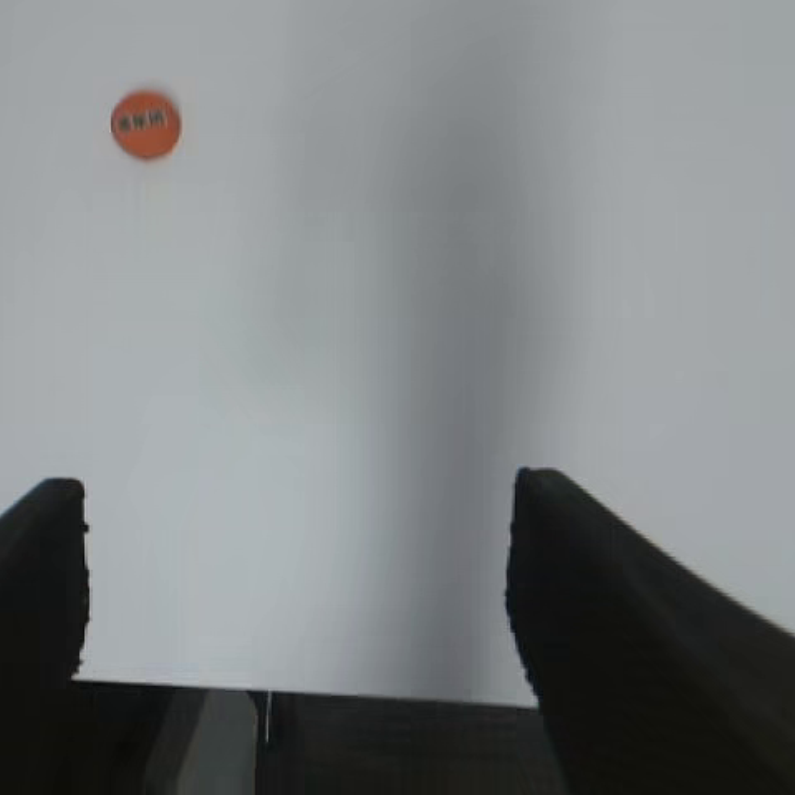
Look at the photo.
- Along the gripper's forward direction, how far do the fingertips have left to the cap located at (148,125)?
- It's 0.300 m.
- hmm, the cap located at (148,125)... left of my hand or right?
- Left, judging by the image.
